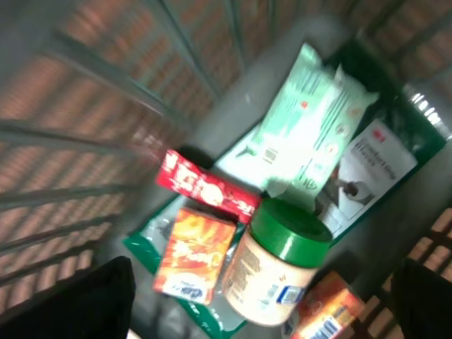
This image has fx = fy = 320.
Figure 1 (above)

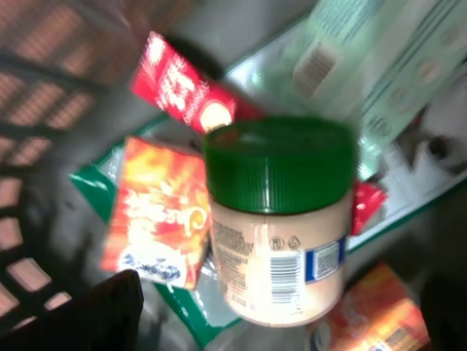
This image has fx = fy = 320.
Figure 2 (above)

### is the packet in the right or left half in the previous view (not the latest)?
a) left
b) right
b

